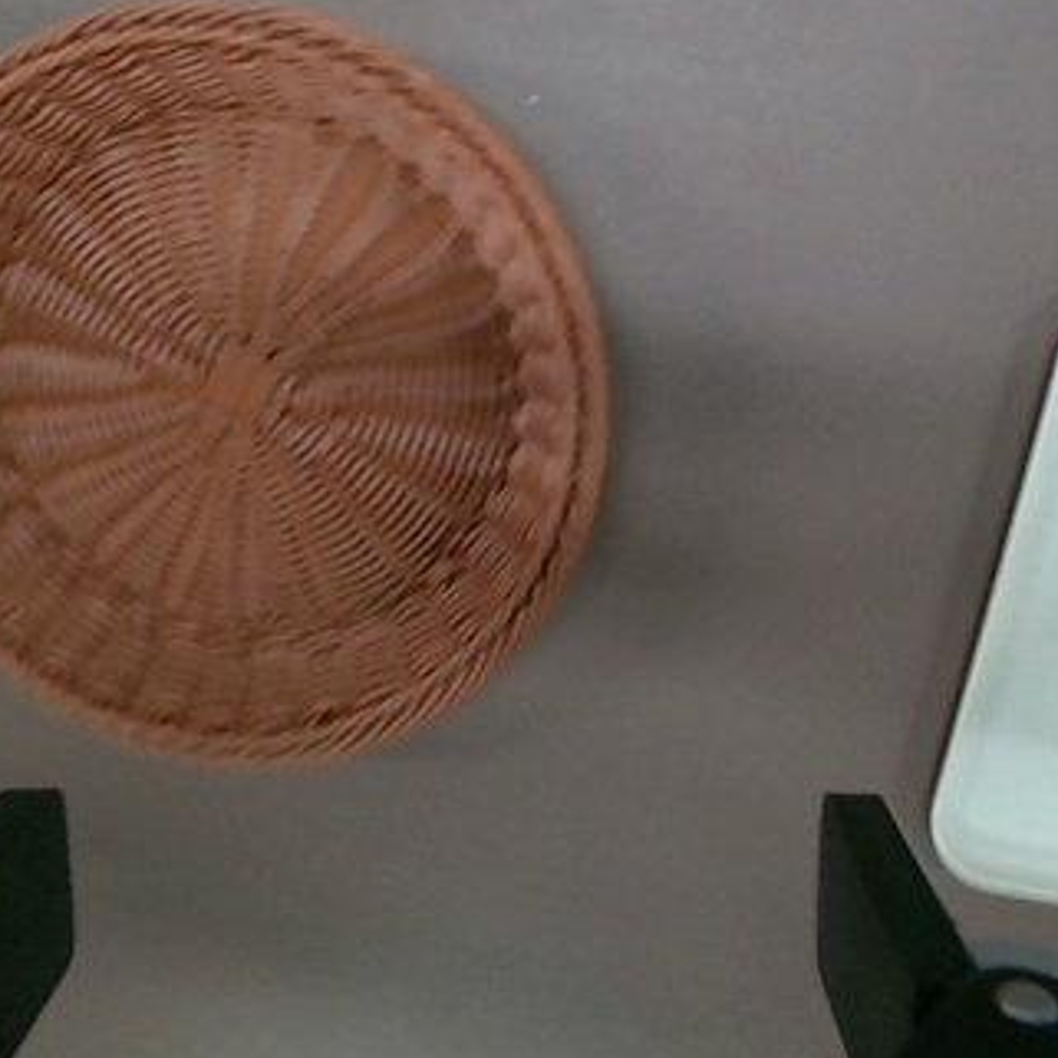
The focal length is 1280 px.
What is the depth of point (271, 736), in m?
0.52
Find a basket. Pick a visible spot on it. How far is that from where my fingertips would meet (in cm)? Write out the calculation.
Where the fingertips would meet: at (454, 812), depth ~ 16.3 cm
Basket: at (229, 367), depth ~ 52.3 cm
Forward = object depth - fingertip depth = 52.3 - 16.3 = 36.0 cm
Right of the fingertips ~ -11.9 cm
Down from the fingertips ~ -6.7 cm
Total distance = sqrt(forward**2 + right**2 + down**2) = sqrt(36.0**2 + (-11.9)**2 + (-6.7)**2) = 38.5 cm
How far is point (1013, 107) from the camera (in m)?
0.49
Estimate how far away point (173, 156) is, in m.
0.50
